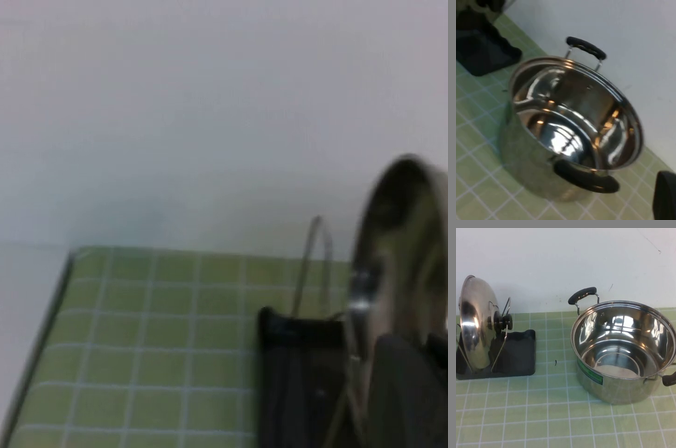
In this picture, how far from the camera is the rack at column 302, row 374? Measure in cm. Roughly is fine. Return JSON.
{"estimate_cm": 55}

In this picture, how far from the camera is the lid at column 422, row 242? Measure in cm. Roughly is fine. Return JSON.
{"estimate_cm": 43}

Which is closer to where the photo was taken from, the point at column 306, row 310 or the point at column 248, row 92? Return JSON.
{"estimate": "point at column 248, row 92"}

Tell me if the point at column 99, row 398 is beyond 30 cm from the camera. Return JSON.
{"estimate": true}

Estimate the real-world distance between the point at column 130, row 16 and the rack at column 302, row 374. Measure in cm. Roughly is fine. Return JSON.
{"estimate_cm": 36}

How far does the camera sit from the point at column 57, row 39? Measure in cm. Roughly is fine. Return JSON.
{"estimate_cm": 49}

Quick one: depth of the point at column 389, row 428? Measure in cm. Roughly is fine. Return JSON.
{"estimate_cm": 10}

